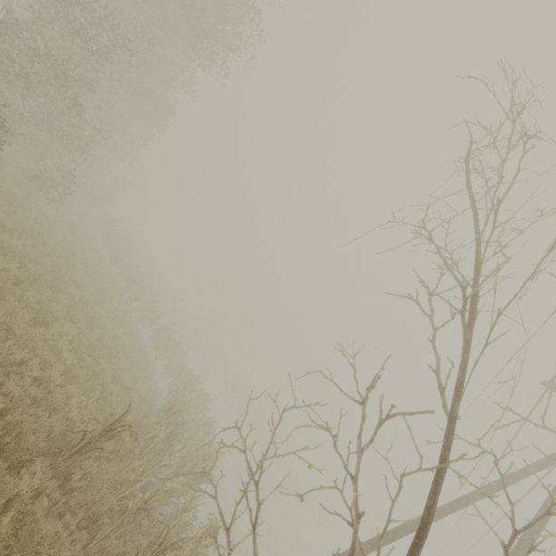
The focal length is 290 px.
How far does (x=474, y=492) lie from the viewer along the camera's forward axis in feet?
25.9

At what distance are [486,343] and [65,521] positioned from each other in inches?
318

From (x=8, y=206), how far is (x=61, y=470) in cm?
1054

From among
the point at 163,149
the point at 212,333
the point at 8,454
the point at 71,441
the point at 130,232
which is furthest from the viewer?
the point at 163,149

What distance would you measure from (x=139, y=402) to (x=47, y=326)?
4540 mm

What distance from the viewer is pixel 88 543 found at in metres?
6.07

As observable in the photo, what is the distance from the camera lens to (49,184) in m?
16.3

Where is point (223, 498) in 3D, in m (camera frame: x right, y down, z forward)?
(-2.93, 11.67, 15.52)

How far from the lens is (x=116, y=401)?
9732mm

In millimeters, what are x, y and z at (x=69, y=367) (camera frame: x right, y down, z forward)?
(-6426, 2756, 8939)

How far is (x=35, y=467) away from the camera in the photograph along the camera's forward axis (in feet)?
18.1

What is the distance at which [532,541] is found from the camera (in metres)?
2.60

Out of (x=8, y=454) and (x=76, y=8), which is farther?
(x=76, y=8)

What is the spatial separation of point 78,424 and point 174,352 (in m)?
11.8

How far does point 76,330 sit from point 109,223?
67.3 feet

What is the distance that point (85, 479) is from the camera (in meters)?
6.83

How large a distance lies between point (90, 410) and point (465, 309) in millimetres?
9698

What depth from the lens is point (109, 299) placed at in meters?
15.6

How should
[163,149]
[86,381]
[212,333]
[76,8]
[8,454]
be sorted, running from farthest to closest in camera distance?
1. [163,149]
2. [212,333]
3. [76,8]
4. [86,381]
5. [8,454]

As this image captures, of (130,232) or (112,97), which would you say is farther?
(130,232)

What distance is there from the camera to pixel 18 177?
579 inches

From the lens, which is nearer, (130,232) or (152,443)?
(152,443)
